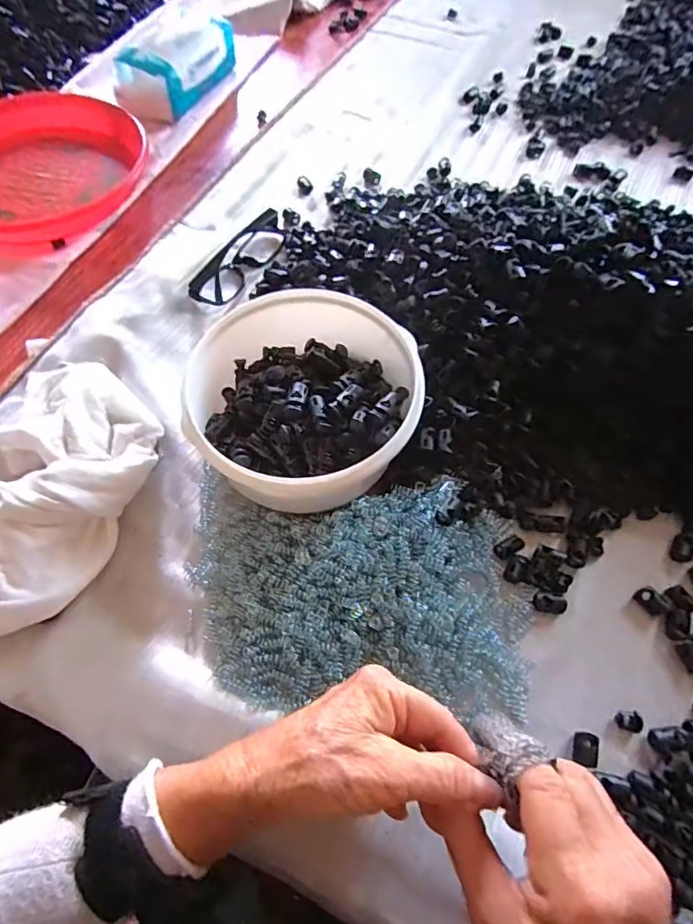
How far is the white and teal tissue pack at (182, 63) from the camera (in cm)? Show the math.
Edges: (117, 100), (234, 37)
True size ≈ 17.0 cm
Size in the image = sqrt((234 - 117)^2 + (100 - 37)^2) = 133 px
Focal length ≈ 490 px
Depth = focal length * true size / size in the image = 490 * 17.0 / 133 = 62.6 cm
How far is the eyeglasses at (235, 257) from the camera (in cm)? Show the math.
Edges: (278, 212), (191, 299)
True size ≈ 12.3 cm
Size in the image = sqrt((278 - 191)^2 + (299 - 212)^2) = 123 px
Depth = focal length * true size / size in the image = 490 * 12.3 / 123 = 49.0 cm
